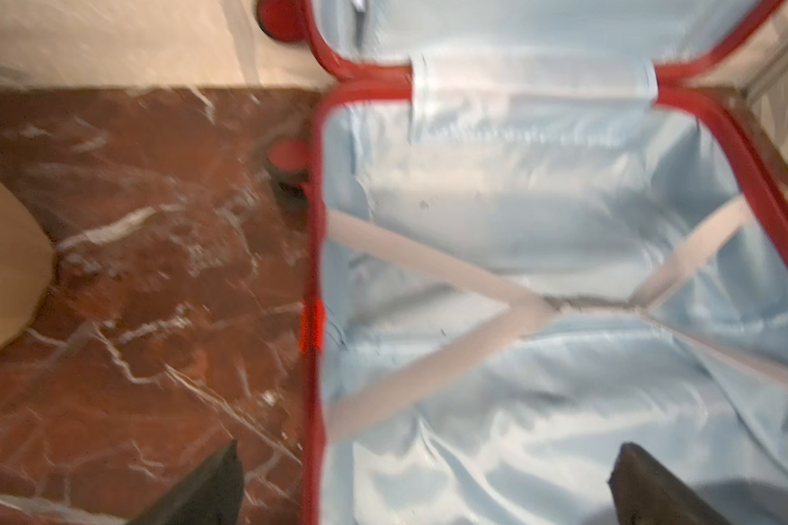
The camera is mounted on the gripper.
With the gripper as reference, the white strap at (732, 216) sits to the right.
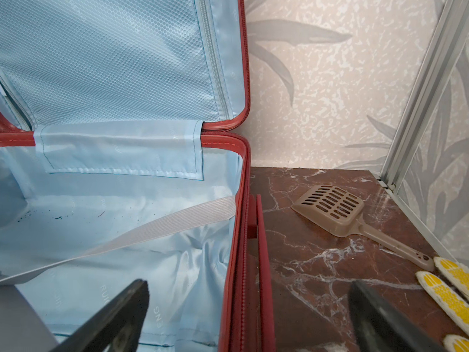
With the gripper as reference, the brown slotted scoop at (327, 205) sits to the right.
